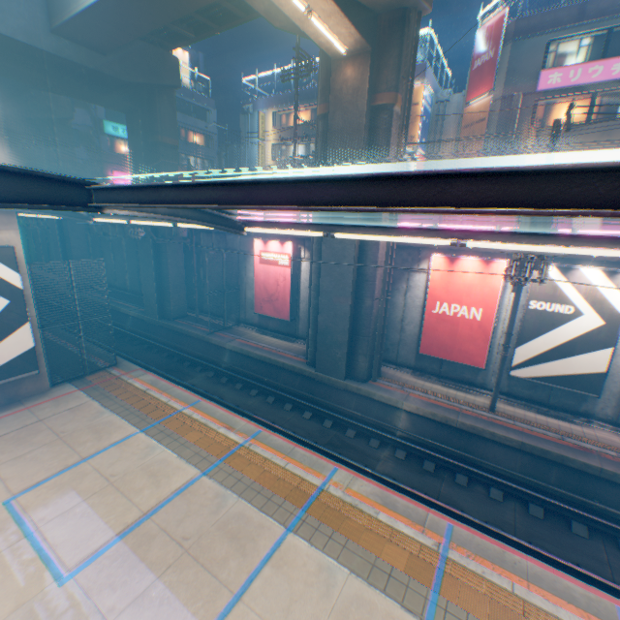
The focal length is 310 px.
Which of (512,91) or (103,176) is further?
(103,176)

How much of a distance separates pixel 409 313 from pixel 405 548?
9.51 m

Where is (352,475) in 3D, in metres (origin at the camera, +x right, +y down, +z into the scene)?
(1.17, 4.59, 8.61)

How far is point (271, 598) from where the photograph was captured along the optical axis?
18.6 ft

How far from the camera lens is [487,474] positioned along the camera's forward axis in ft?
32.8

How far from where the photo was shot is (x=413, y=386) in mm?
13586

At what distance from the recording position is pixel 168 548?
21.1 ft

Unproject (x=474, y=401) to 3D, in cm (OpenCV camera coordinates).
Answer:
(667, 372, 1260)

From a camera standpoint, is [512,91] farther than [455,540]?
Yes

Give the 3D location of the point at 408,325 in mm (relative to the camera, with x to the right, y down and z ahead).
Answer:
(4597, 702, 14492)

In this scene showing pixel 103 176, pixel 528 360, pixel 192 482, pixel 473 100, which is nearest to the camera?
pixel 192 482

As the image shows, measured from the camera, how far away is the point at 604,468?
367 inches

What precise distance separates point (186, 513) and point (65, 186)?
7.11 m

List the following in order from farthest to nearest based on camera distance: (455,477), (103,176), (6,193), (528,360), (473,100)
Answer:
(103,176)
(473,100)
(528,360)
(455,477)
(6,193)

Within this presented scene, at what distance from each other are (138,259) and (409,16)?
23984mm

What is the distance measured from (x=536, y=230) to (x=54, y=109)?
3277cm

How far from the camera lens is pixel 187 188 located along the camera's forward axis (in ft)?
11.2

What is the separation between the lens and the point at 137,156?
61.0 ft

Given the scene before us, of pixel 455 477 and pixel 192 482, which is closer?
pixel 192 482

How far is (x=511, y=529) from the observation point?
8.58m

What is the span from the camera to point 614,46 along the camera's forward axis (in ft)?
55.6

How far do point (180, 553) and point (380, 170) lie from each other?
41.3ft

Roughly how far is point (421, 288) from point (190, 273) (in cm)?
1622
